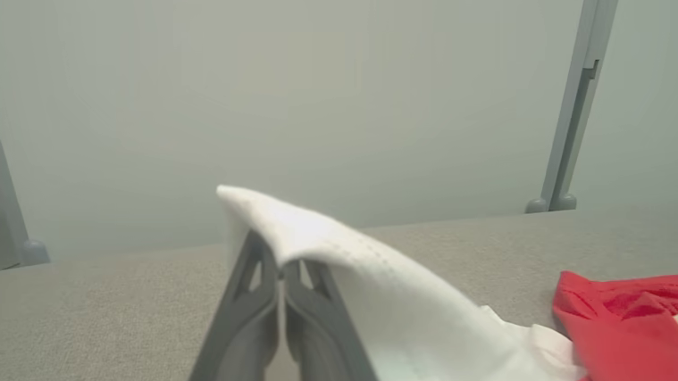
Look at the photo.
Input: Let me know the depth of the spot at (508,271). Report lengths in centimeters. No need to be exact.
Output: 42 cm
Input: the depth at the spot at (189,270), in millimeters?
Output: 414 mm
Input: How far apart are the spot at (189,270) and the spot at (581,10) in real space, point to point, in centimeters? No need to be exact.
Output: 77 cm
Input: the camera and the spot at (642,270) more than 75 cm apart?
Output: no
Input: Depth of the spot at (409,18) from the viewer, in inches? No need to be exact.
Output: 28 in
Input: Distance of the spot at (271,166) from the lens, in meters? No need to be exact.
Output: 0.76 m
